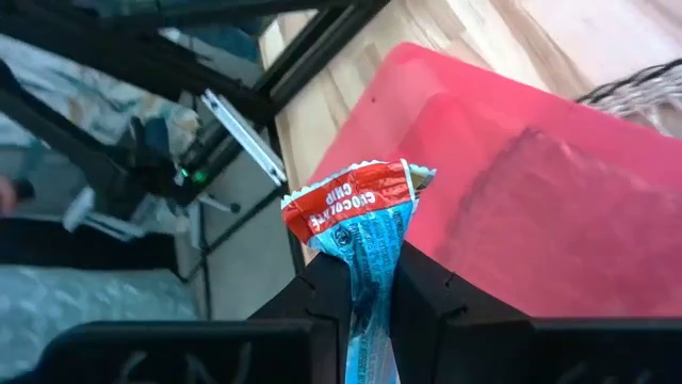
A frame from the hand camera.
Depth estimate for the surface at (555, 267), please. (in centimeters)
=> Its depth is about 23.1 centimeters.
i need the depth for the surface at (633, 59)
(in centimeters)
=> Close to 23.2 centimeters.
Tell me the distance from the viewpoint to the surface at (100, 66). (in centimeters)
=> The camera is 37.4 centimeters from the surface at (100, 66).
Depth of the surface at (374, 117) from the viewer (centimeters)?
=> I'd estimate 32.1 centimeters.
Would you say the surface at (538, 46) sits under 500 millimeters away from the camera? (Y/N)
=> Y
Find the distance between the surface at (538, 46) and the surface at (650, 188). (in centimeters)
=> That's roughly 13.7 centimeters.
